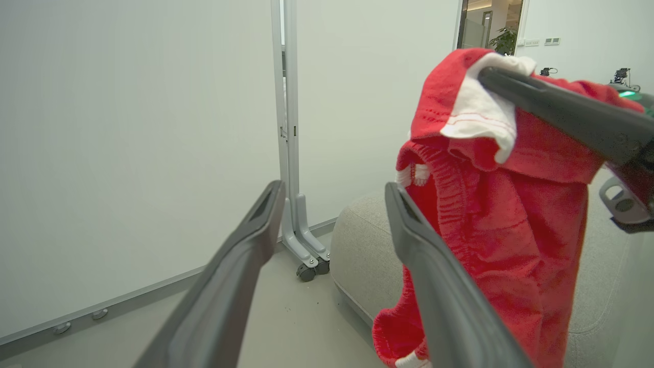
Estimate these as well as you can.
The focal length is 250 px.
How far back from the lens is the point at <588, 171>?
roughly 12.6 cm
How far back from the lens is the point at <357, 166>?
roughly 110.7 cm
How far back from the lens is the point at <286, 113>?
roughly 84.0 cm
How far back from the lens is the point at <413, 58>?
roughly 114.3 cm
How far back from the lens is the point at <171, 243>?
roughly 71.8 cm
How far back from the lens is the point at <443, 195>?
roughly 13.5 cm
From the point at <443, 195>, how far is the point at <286, 113>?
roughly 76.5 cm
From the camera, how far is the point at <53, 51>?
roughly 47.0 cm
